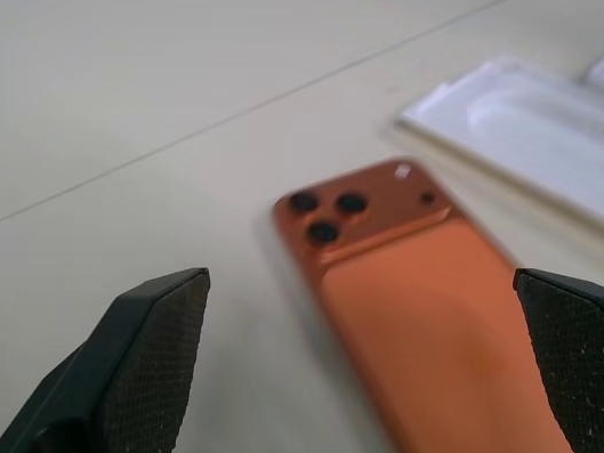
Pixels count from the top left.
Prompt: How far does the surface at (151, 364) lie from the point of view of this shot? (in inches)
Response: Approximately 2.8 inches

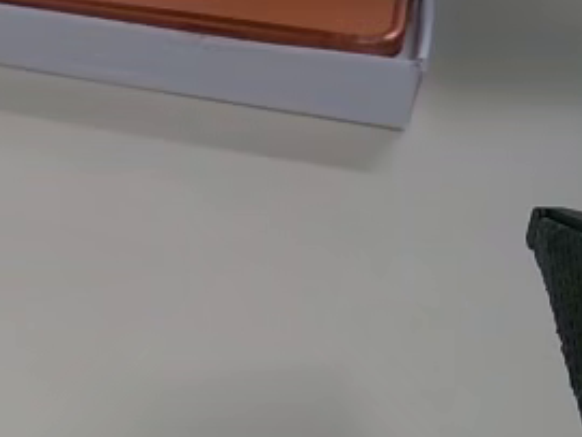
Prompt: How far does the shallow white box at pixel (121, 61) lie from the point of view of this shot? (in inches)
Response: Approximately 9.0 inches

